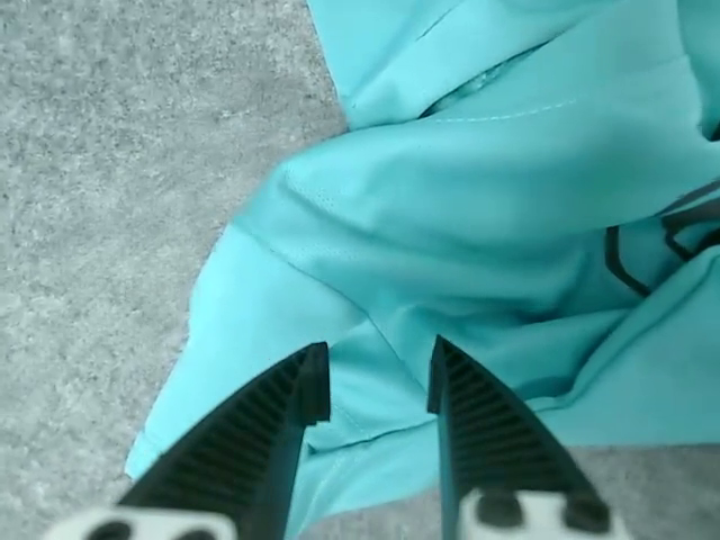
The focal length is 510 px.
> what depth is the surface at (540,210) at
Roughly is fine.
15 cm
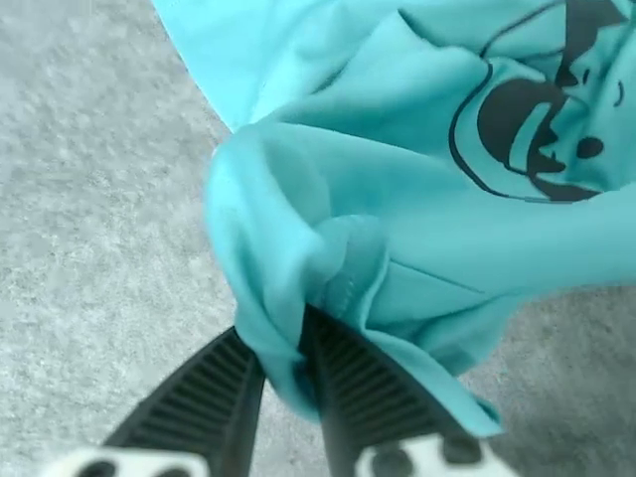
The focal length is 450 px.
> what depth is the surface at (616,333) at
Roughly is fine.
22 cm
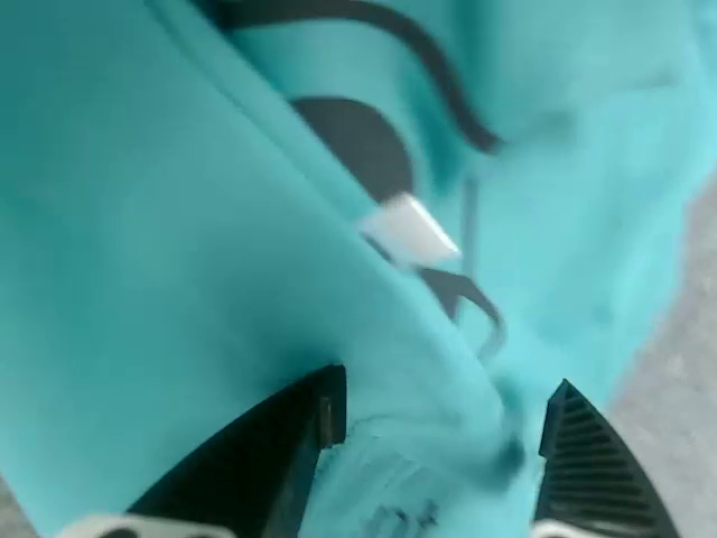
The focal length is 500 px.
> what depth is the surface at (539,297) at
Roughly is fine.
15 cm
